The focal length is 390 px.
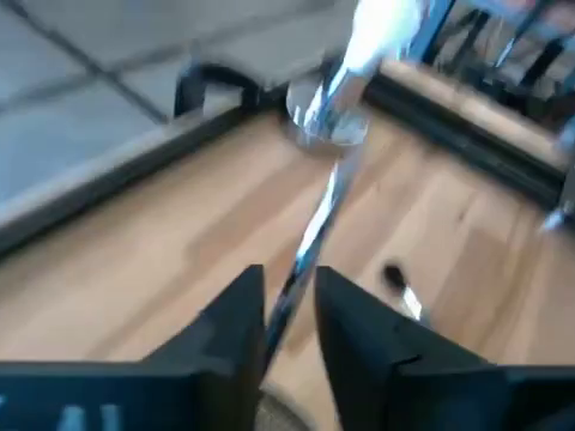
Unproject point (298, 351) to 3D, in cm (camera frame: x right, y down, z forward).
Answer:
(0.7, 8.9, 25.4)

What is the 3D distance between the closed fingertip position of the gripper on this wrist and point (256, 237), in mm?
199

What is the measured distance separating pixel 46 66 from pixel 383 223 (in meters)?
1.988

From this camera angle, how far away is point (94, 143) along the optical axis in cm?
149.8

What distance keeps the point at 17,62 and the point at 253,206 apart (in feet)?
6.492

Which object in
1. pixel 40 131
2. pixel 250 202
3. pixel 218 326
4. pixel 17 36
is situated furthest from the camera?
pixel 17 36

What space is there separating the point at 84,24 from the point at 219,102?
220.3cm

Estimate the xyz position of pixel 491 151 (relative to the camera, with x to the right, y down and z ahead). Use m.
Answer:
(0.233, -0.073, 0.460)

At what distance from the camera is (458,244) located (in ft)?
1.175

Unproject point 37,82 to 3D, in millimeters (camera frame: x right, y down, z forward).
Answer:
(-1120, -599, 1657)

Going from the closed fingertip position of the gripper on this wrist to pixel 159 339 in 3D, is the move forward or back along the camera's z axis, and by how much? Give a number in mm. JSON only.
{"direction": "forward", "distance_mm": 125}

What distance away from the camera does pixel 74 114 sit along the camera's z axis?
5.191ft

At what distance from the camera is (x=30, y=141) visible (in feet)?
4.668

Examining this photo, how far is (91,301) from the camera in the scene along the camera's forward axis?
239 millimetres

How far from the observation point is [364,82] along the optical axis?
0.387 metres

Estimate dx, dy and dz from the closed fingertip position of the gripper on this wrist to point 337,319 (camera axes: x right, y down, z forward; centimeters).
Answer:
(0.8, 0.2, -2.7)

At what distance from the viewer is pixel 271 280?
0.931 feet

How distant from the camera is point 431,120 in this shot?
0.473m

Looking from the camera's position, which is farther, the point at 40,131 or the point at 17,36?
the point at 17,36

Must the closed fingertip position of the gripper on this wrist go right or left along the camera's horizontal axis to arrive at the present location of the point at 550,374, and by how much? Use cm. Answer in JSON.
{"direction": "right", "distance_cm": 2.2}

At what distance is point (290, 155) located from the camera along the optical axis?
15.08 inches

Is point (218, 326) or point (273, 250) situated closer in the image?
point (218, 326)

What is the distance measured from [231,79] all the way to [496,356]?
335 millimetres

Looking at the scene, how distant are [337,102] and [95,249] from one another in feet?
0.892

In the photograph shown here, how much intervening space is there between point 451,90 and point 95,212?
46.6 cm

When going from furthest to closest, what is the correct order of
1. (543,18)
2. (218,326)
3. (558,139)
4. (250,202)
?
(543,18), (558,139), (250,202), (218,326)

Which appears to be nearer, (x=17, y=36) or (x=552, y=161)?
(x=552, y=161)
